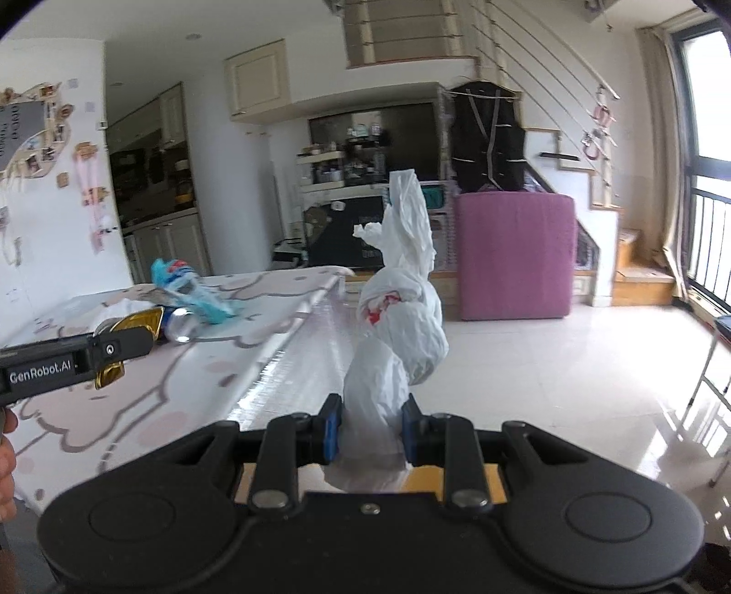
* **depth order point (91, 347) vs point (353, 156) - farther:** point (353, 156)
* **knotted white plastic bag visible:** 1
* **point (647, 311) observed depth (m):** 1.82
* **tiled floor pixel:** (571, 366)
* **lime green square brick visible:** 0
